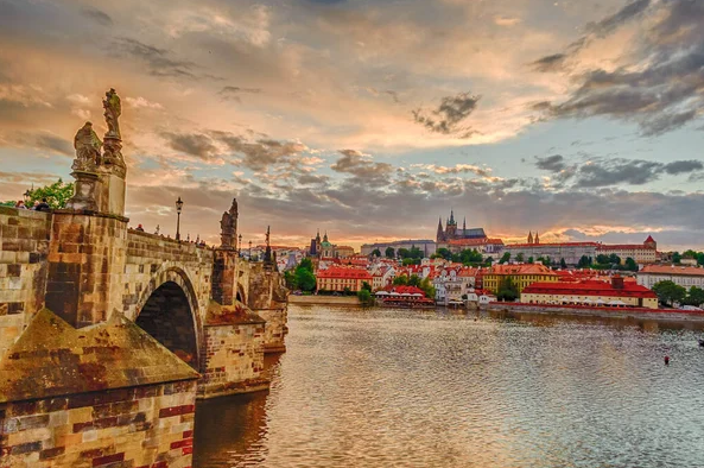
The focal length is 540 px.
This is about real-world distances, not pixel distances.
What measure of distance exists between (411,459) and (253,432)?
17.8ft

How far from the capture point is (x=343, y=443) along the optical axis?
18070 mm

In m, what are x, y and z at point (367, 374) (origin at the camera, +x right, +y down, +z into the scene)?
(0.89, 8.10, 31.30)

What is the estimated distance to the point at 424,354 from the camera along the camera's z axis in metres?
41.4

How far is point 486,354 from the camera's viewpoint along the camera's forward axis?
141 feet

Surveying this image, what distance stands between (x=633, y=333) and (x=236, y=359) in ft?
199

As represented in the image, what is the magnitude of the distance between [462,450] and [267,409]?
25.5 ft

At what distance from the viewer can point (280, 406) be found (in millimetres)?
22110

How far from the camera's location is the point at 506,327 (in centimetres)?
7201

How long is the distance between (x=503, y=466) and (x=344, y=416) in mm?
6661

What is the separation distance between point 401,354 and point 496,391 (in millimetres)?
13109

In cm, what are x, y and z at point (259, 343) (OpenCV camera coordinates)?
(-410, 487, 2414)

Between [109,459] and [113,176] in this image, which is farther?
[113,176]

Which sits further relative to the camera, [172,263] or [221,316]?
[221,316]

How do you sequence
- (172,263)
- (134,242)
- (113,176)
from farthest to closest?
(172,263) → (134,242) → (113,176)

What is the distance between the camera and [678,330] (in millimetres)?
75676

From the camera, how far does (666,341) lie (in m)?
59.3

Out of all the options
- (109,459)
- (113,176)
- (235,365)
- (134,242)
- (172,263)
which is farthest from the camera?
(235,365)

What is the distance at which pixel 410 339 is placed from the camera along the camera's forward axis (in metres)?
52.3

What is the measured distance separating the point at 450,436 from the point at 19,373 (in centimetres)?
1447

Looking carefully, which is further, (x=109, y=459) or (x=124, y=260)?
(x=124, y=260)

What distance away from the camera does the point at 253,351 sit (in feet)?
78.4

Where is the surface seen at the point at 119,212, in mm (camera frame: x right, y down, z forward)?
(-5591, -525, 13096)
